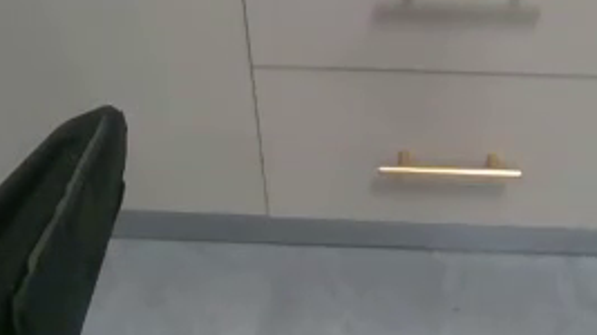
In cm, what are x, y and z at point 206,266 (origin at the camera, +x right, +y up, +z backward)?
(-11.3, -12.5, -93.5)

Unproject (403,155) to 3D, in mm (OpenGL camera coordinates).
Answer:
(125, 15, -851)

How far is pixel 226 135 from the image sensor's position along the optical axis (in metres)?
0.85

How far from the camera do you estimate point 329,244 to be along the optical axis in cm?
96.1

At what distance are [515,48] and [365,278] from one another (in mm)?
345

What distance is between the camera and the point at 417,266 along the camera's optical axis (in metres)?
0.92

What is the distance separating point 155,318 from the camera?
0.89 metres

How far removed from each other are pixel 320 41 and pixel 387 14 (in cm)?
7.6

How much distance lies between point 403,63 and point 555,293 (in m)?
0.36

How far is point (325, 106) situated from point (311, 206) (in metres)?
0.17

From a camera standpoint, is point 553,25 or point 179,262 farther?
point 179,262

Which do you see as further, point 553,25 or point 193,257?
point 193,257

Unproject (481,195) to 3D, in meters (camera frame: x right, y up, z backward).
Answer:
(0.230, -0.035, -0.899)

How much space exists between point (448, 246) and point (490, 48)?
313 mm

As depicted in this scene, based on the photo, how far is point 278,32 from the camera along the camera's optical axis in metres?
0.74

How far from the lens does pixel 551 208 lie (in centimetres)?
90.8

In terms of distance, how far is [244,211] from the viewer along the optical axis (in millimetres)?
951

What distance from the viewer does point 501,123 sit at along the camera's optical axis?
0.81 metres

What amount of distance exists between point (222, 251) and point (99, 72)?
0.28 meters

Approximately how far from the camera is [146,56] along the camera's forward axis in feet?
2.54
